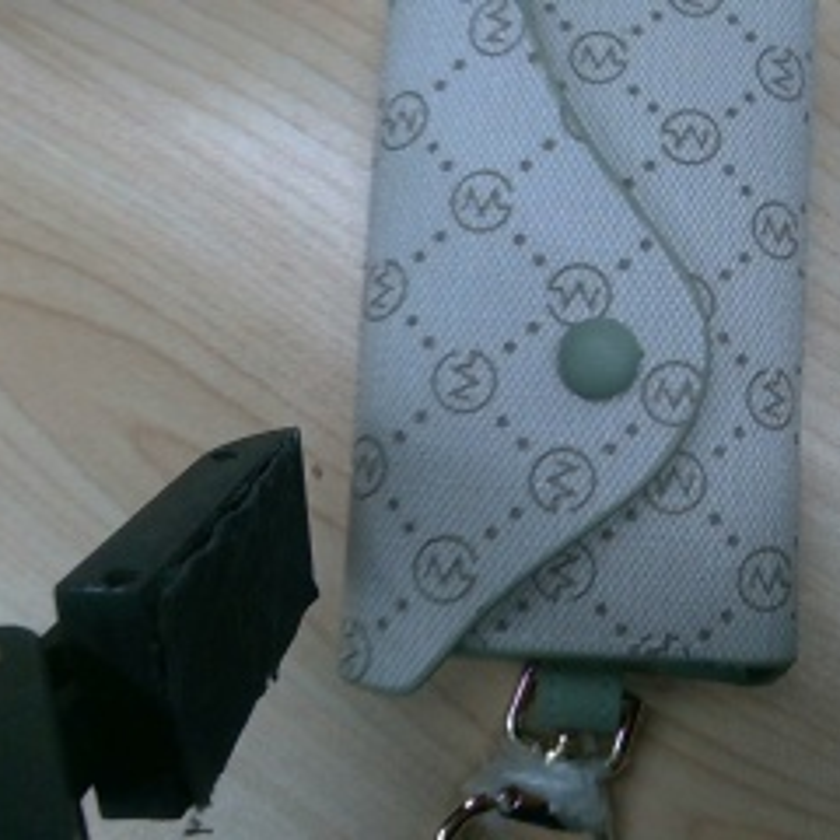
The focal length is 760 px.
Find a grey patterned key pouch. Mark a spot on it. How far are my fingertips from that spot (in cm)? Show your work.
Where the fingertips would meet: at (594, 463), depth ≈ 11.2 cm
Grey patterned key pouch: at (575, 516), depth ≈ 9.5 cm
Ahead = object depth − fingertip depth = 9.5 − 11.2 = -1.7 cm
Right of the fingertips ≈ -0.4 cm
Down from the fingertips ≈ 0.6 cm
Total distance = √(ahead² + right² + down²) = √((-1.7)² + (-0.4)² + 0.6²) = 1.8 cm
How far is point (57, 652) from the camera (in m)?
0.06
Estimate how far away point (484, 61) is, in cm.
10.2
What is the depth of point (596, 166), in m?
0.10
